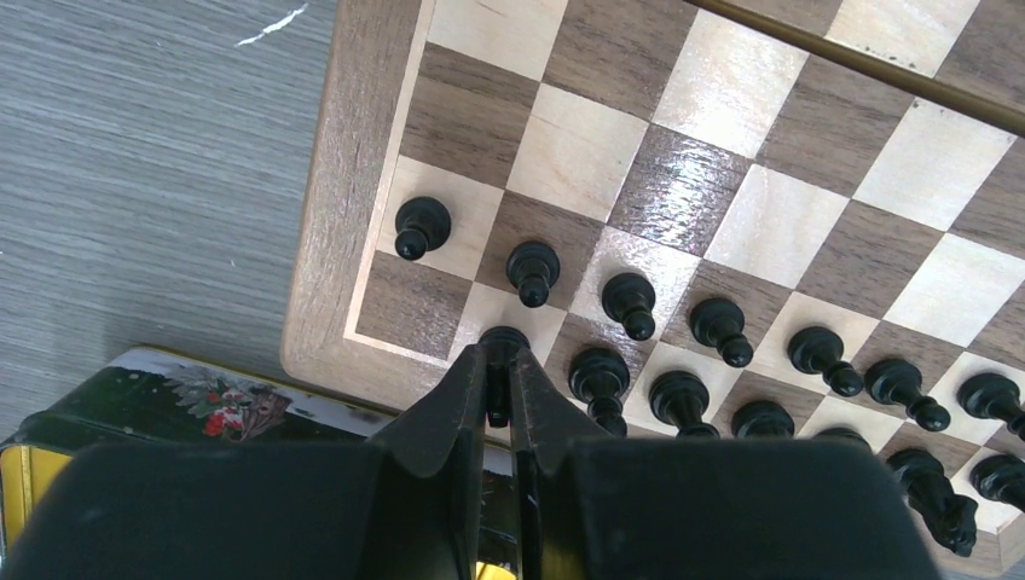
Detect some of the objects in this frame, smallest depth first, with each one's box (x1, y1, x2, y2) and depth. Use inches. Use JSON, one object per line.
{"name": "brown rod", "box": [684, 0, 1025, 137], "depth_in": 5.0}
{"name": "wooden chess board", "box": [283, 0, 1025, 575], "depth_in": 5.7}
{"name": "green metal tin", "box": [0, 347, 516, 569], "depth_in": 7.0}

